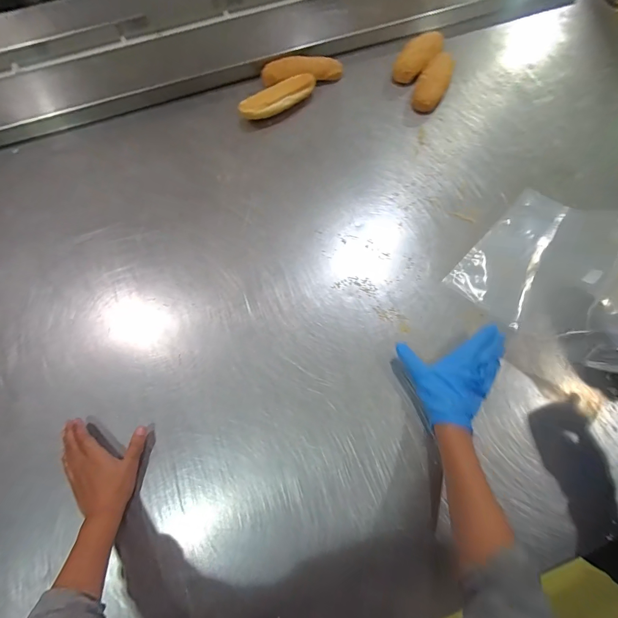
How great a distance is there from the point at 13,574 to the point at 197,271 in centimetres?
50.9

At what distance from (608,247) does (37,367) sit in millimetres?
926

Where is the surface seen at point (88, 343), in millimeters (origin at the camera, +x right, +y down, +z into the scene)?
(-374, 58, 567)

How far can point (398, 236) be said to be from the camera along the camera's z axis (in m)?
0.61

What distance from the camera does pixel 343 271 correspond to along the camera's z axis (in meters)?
0.60

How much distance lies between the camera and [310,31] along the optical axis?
2.906 ft

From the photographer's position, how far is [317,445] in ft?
1.65

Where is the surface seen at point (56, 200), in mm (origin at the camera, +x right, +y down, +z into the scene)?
(-518, -221, 684)

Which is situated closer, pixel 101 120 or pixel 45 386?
pixel 45 386

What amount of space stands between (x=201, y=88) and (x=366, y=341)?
69.1 centimetres

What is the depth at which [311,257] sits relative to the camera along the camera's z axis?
24.31 inches

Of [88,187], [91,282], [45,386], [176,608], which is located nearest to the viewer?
[176,608]

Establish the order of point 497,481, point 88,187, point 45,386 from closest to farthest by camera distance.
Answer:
point 497,481, point 45,386, point 88,187

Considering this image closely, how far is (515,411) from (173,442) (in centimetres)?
52.1

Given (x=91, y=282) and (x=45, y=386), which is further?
(x=91, y=282)

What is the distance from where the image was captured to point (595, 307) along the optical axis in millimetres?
488

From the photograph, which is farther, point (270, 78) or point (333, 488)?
point (270, 78)

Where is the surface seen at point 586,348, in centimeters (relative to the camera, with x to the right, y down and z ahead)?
(40.9, 5.9, 49.3)

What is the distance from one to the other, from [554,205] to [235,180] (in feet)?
1.94

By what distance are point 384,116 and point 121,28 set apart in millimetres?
679

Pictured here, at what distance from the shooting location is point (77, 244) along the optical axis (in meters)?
0.65

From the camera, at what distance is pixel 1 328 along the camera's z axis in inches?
23.10

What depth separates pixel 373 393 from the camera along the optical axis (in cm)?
52.7
